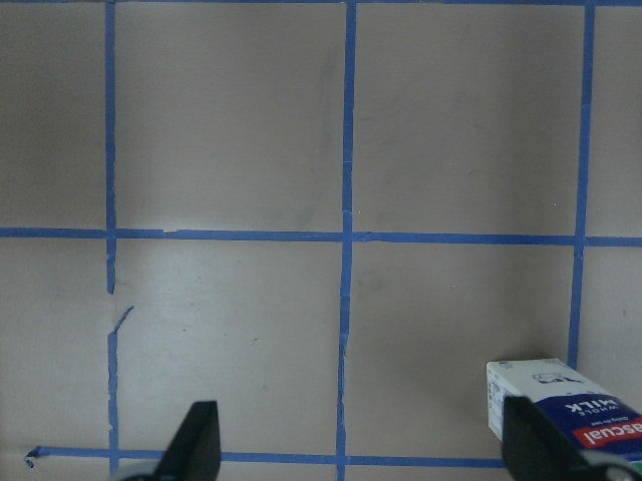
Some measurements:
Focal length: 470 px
(1) Measure the straight-line distance from point 23,178 to point 378,258. Report lengths in centimeters. Roughly is fine.
Solution: They're about 38 cm apart.
(2) Please estimate how far point 259,159 lies from point 365,141. Report lengths in centimeters. Roughly is fine.
Solution: I'd say 11 cm.
(3) Range to point 365,141, in centimeters? Roughly is fine.
Solution: The depth is 47 cm.
(4) What's the z-distance of point 259,159 from the camera, in centimeters? Roughly is fine.
Solution: Its depth is about 48 cm.
(5) What's the depth to point 162,296, in centimeters? Roughly is fine.
Solution: Approximately 49 cm.
